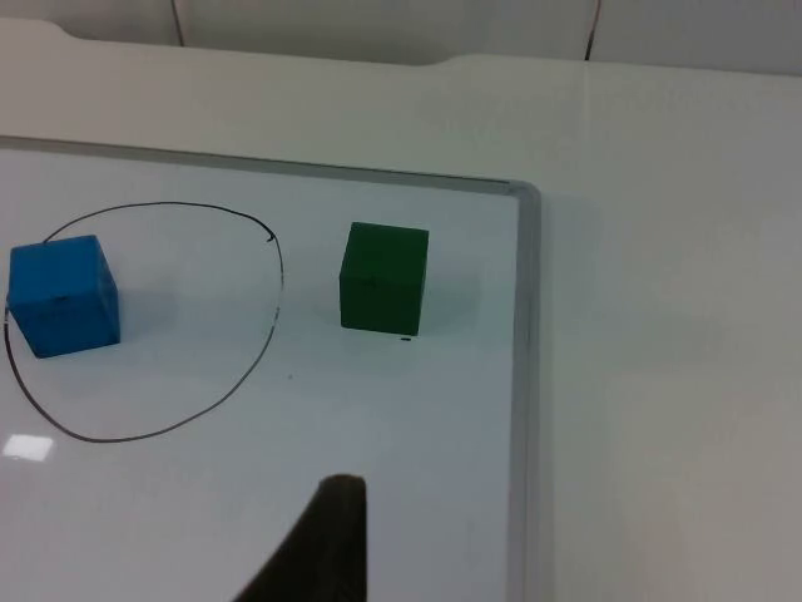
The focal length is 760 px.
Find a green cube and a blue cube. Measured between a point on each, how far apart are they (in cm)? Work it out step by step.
Green cube: at (382, 277), depth ≈ 44.6 cm
Blue cube: at (63, 295), depth ≈ 43.2 cm
Offset across the image ≈ 17.9 cm
Depth offset = 44.6 - 43.2 = 1.4 cm
Distance = √(offset across the image² + depth offset²) = √(17.9² + 1.4²) = 18.0 cm
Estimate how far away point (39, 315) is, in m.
0.43
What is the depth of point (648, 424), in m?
0.44
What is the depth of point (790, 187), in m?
0.58
